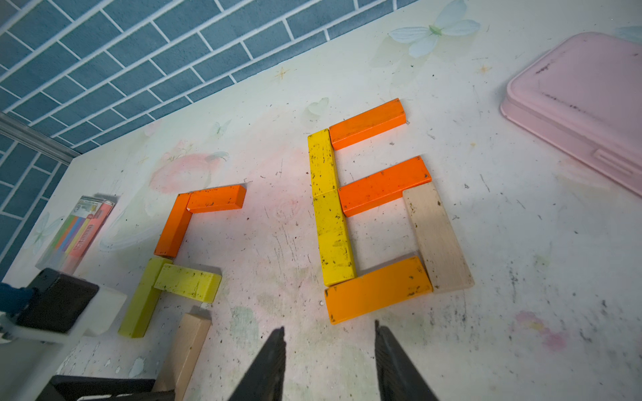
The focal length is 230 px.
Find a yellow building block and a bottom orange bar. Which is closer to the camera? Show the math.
Yellow building block: at (335, 249), depth ≈ 21.7 cm
Bottom orange bar: at (400, 281), depth ≈ 18.6 cm
Depths: 18.6 < 21.7
Answer: bottom orange bar
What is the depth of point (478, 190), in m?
0.207
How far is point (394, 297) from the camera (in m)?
0.182
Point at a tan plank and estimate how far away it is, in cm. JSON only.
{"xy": [449, 272], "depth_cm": 17.6}
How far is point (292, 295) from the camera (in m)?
0.228
